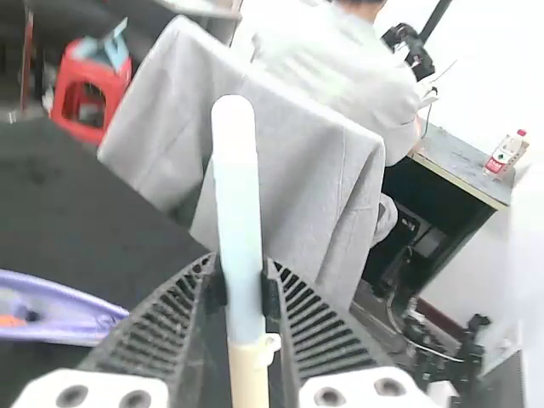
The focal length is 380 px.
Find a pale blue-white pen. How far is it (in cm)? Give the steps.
Location: (239, 221)
Edges: (219, 254), (261, 250)
Size in the image = √((261 − 219)² + (254 − 250)²) = 42 px
Actual size ≈ 1.4 cm
Distance from the camera = focal length × actual size / size in the image = 380 × 1.4 / 42 = 12.7 cm
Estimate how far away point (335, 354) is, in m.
0.09
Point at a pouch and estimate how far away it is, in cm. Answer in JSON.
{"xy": [51, 310], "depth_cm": 27.6}
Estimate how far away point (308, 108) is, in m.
0.65
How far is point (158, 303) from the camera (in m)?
0.10
